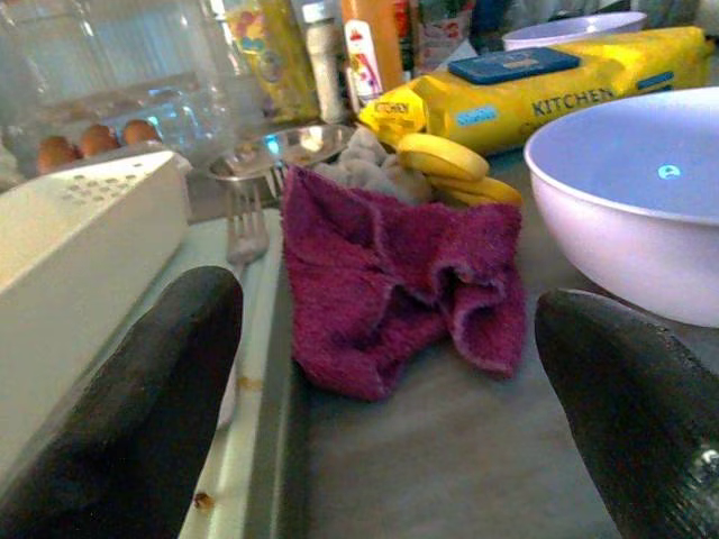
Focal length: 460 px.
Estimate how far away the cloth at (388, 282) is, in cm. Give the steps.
True size ~ 9.7 cm
Edges: (288, 285), (520, 279)
Size in the image = sqrt((520 - 288)**2 + (285 - 279)**2) = 232 px
Distance = focal length * true size / size in the image = 460 * 9.7 / 232 = 19.2 cm
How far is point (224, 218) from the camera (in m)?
0.316
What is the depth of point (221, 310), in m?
0.083
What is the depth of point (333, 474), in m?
0.148
